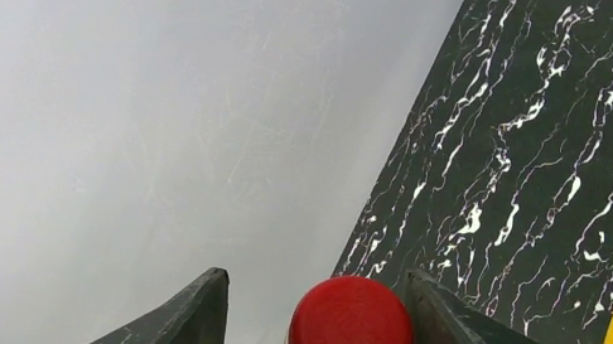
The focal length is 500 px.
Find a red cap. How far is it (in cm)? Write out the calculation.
Location: (351, 325)
Endpoints: (288, 340), (411, 340)
Apparent size = 411 - 288 = 123 px
True size ≈ 3.0 cm
Distance = focal length * true size / apparent size = 500 * 3.0 / 123 = 12.2 cm
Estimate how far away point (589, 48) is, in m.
0.550
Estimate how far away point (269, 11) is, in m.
0.715
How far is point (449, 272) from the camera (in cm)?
61.1
